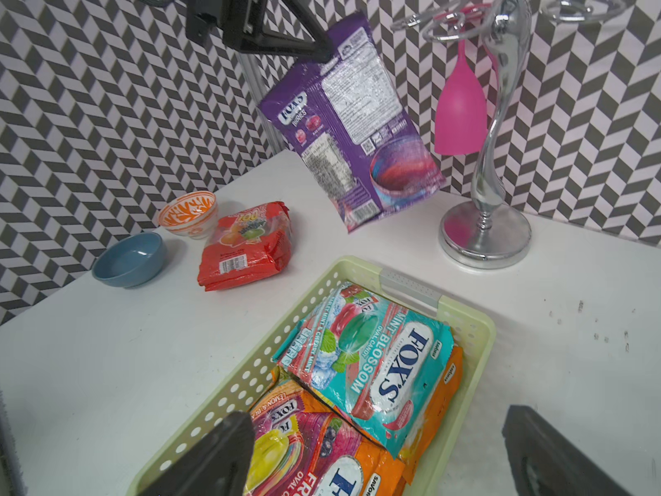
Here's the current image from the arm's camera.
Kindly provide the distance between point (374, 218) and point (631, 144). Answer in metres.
Roughly 0.349 metres.

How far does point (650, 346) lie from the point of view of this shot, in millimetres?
Close to 278 millimetres.

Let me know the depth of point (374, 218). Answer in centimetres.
That's 35.0 centimetres.

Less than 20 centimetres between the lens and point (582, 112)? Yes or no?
no

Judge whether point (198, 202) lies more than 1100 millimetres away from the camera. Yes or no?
no

